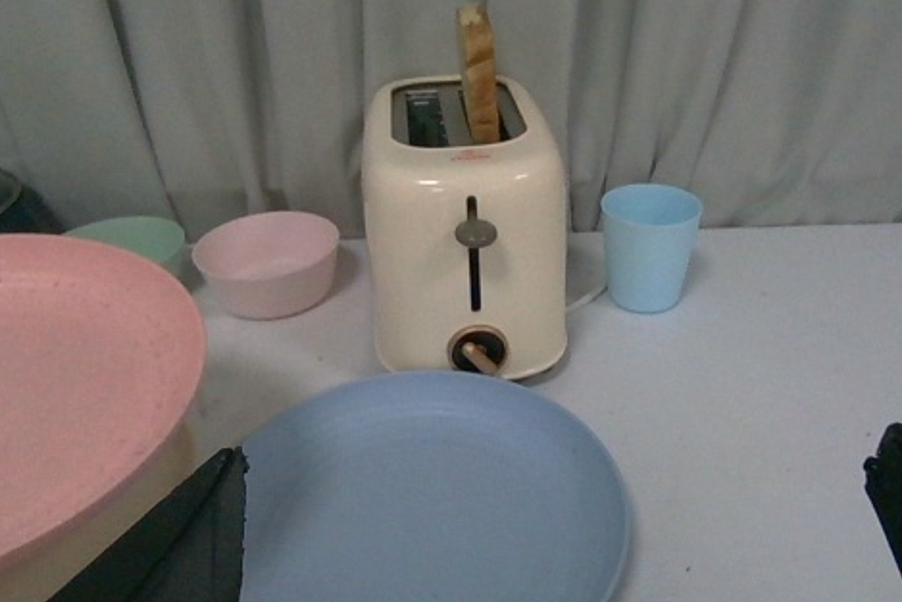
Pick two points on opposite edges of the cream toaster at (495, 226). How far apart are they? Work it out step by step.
Physical size ≈ 12.6 cm
Endpoints: (366, 226), (566, 226)
Size in pixels = 566 - 366 = 200 px
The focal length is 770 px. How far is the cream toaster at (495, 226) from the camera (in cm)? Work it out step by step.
Depth = focal length * physical size / size in pixels = 770 * 12.6 / 200 = 48.5 cm
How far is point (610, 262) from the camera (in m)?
0.608
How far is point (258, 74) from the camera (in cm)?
63.9
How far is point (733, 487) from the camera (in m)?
0.447
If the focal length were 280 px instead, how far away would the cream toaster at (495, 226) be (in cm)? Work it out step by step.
Depth = focal length * physical size / size in pixels = 280 * 12.6 / 200 = 17.6 cm
